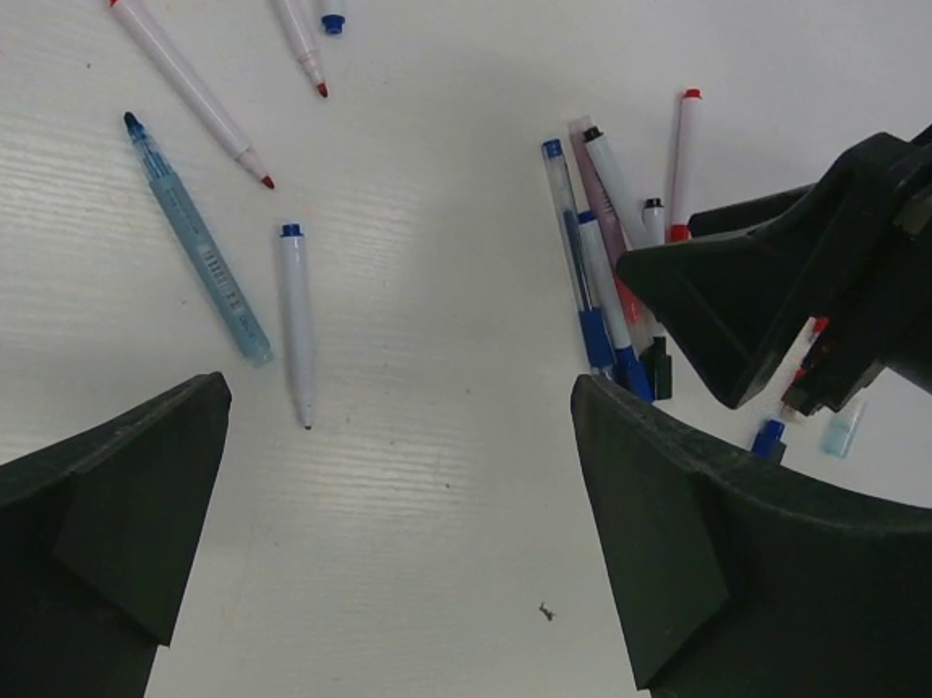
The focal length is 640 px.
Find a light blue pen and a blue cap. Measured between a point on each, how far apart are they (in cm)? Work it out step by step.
Light blue pen: at (166, 183), depth ≈ 23.2 cm
Blue cap: at (331, 21), depth ≈ 25.4 cm
Difference in the image plane ≈ 9.1 cm
Depth difference = 25.4 − 23.2 = 2.2 cm
Distance = √(difference in the image plane² + depth difference²) = √(9.1² + 2.2²) = 9.4 cm
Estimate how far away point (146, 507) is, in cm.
10.8
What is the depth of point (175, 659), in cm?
25.3
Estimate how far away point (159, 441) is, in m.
0.114
